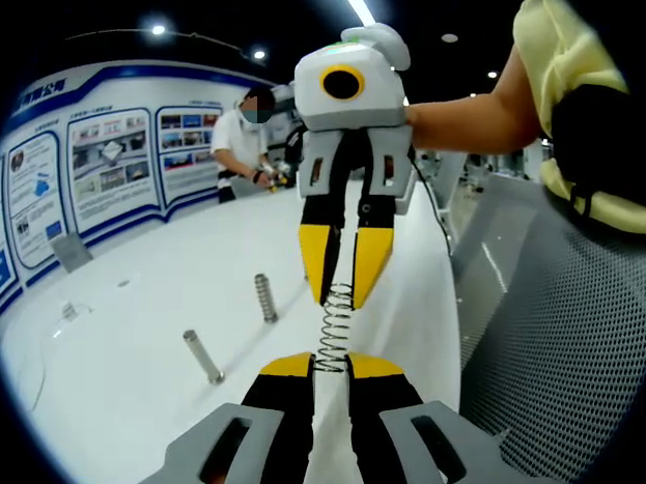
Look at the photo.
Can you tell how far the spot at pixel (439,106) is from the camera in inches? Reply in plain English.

The spot at pixel (439,106) is at a depth of 8.2 inches.

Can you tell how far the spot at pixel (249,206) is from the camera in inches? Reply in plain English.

The spot at pixel (249,206) is at a depth of 38.8 inches.

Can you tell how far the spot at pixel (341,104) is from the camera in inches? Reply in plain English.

The spot at pixel (341,104) is at a depth of 4.9 inches.

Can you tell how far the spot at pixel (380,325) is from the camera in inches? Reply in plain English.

The spot at pixel (380,325) is at a depth of 8.4 inches.

